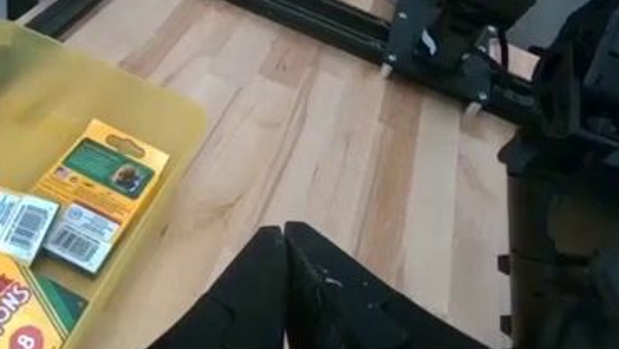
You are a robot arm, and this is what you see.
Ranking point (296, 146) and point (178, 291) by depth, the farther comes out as point (296, 146).
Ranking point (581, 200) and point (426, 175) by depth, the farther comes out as point (426, 175).
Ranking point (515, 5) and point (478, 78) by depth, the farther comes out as point (478, 78).
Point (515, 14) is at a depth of 569 mm.
